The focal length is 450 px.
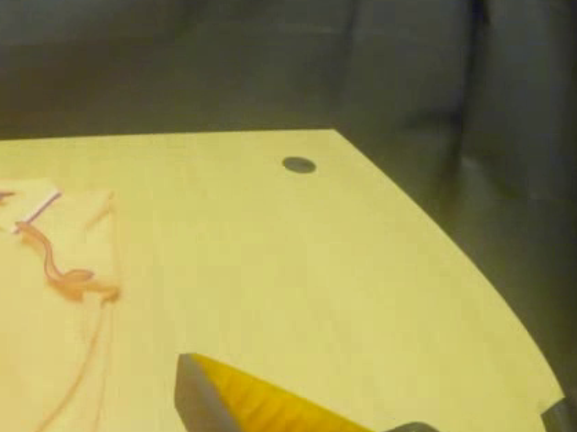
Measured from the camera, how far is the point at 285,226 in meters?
0.542

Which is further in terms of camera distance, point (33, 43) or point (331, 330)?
point (33, 43)

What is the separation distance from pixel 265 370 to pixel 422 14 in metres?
0.767

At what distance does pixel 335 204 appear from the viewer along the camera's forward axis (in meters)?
0.605

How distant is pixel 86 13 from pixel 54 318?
56.2cm

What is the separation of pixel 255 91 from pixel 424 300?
0.513 metres

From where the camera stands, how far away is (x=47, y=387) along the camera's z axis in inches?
11.14

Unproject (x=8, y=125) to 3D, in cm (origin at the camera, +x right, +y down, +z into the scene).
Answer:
(-48.1, -18.3, 64.0)

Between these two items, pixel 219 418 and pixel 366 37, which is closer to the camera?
pixel 219 418

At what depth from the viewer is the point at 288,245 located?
0.512 meters

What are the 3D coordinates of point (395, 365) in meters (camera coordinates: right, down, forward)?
(0.118, 0.153, 0.391)

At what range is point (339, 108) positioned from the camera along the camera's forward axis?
850 millimetres

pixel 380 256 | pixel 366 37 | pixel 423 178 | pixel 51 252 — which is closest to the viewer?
pixel 51 252

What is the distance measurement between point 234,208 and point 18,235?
26.7 cm

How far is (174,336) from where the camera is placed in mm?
367

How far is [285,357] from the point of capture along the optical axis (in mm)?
377

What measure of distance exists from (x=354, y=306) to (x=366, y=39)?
560 millimetres

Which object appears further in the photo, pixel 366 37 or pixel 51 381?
pixel 366 37

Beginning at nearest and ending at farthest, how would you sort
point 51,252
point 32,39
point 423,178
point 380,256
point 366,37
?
point 51,252 → point 380,256 → point 32,39 → point 366,37 → point 423,178

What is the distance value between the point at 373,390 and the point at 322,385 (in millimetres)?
50

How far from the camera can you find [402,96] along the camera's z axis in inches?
33.33

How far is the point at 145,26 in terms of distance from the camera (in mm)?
643

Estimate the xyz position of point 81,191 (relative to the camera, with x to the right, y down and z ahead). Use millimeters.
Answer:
(-253, -33, 496)
